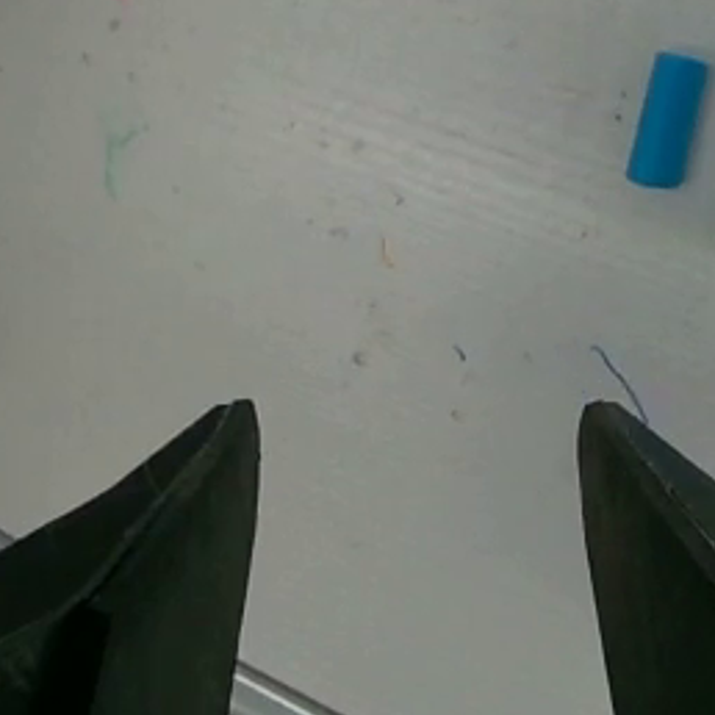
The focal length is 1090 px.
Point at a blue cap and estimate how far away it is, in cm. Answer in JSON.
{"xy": [677, 78], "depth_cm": 24.8}
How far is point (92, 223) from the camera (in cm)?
34.1
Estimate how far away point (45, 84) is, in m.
0.339
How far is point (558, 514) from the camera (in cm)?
28.8
